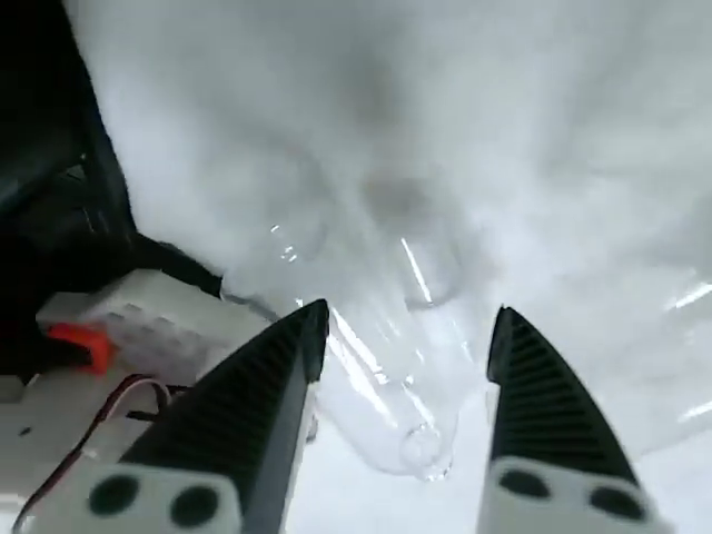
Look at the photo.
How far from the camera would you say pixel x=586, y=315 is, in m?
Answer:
0.17 m
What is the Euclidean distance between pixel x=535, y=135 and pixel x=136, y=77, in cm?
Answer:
12 cm
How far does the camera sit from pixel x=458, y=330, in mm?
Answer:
185 mm
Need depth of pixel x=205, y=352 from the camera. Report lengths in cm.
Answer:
18 cm
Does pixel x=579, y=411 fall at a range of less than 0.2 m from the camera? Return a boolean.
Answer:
true
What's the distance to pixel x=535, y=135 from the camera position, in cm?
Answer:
14 cm
